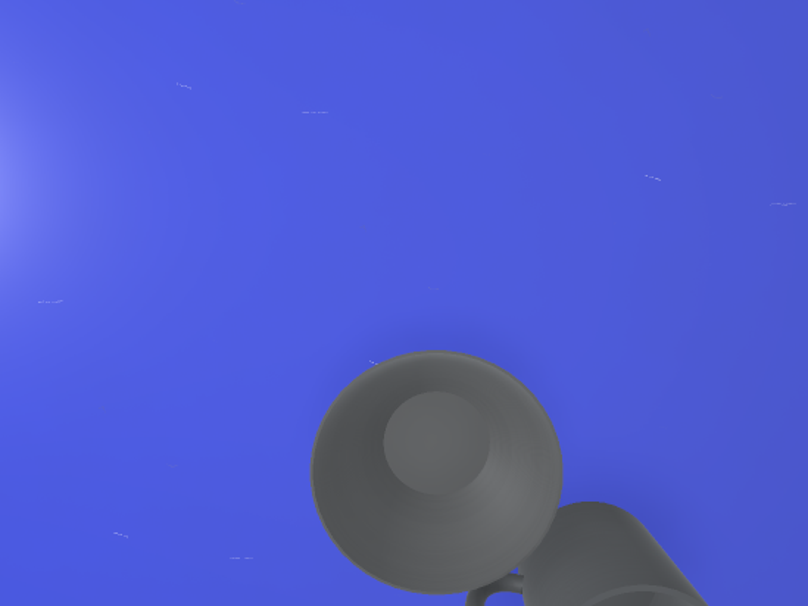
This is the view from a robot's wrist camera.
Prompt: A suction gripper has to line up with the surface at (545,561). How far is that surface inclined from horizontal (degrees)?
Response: Approx. 89°

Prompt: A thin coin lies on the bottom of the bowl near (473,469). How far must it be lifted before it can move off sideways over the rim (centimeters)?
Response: Approx. 5.3 centimeters

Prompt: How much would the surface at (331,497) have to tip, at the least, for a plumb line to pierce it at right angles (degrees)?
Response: Approx. 66°

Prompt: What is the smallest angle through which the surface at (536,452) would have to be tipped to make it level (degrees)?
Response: Approx. 62°

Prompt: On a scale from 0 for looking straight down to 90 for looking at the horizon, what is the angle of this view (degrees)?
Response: Approx. 5°

